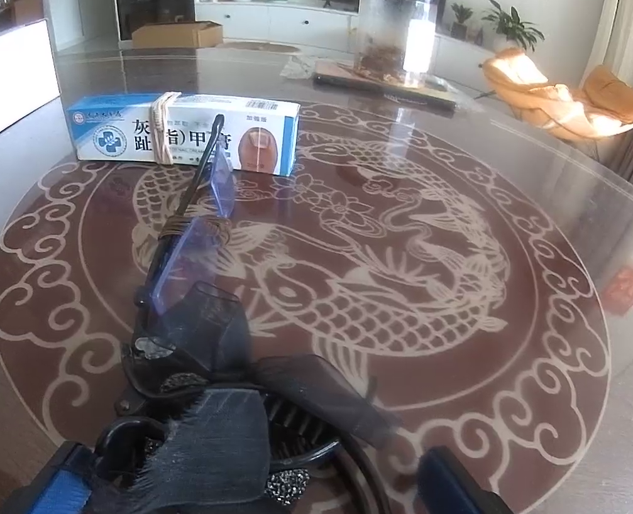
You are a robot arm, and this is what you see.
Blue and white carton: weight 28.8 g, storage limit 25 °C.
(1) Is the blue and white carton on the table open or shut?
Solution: It looks shut, with a band wrapped around it.
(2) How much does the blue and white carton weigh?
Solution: The blue and white carton weighs 28.8 g.
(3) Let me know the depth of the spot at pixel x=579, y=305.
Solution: Its depth is about 18.8 centimetres.
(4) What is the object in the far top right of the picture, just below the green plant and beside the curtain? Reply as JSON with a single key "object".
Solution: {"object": "orange-brown chair"}
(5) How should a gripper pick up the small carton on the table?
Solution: Grip it gently across its narrow sides so the thin cardboard isn't crushed.
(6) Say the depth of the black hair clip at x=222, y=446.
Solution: About 8.2 centimetres from the camera.
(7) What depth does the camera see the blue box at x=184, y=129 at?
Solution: Maybe 20.7 centimetres.
